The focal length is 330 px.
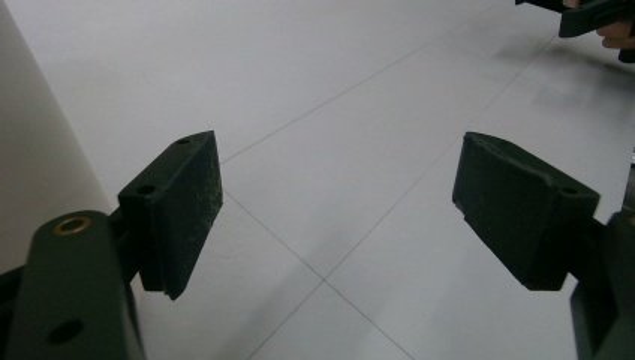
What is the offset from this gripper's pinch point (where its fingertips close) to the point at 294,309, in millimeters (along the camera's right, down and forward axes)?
(-15, 61, 34)

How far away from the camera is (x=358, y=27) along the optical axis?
353mm

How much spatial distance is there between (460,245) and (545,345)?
0.056 m

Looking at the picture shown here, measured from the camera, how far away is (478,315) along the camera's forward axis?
0.151 metres

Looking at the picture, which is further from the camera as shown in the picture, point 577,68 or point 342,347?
point 577,68

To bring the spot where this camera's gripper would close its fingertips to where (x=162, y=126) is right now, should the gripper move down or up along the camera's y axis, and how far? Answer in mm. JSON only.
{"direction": "up", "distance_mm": 30}

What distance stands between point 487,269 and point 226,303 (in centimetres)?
13.1

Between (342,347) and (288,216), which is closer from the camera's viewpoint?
(342,347)

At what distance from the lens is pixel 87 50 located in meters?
0.256

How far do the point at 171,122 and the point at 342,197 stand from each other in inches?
4.81

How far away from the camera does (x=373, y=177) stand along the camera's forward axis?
20.2cm

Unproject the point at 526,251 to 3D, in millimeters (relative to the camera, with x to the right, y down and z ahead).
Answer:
(52, 18, 80)

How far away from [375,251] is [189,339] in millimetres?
93

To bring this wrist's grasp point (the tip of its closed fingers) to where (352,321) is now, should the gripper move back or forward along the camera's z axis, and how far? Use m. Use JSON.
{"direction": "forward", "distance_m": 0.033}

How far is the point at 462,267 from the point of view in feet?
0.548

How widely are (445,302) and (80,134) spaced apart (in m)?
0.224

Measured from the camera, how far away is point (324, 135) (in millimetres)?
223

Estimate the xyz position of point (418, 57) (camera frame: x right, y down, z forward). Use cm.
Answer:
(10.1, -12.2, 32.2)

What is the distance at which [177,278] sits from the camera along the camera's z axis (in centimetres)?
8.0

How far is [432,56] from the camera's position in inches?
12.98

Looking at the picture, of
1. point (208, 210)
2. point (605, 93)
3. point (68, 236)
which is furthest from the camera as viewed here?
point (605, 93)

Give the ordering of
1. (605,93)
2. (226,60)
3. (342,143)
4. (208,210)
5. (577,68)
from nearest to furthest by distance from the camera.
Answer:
1. (208,210)
2. (342,143)
3. (226,60)
4. (605,93)
5. (577,68)

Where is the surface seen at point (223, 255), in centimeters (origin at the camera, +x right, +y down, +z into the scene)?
(-4.4, 3.6, 15.4)

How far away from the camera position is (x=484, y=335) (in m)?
0.145

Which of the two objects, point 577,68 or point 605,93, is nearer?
point 605,93

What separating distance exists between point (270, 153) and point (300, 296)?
3.65 inches

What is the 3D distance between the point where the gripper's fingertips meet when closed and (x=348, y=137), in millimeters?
121
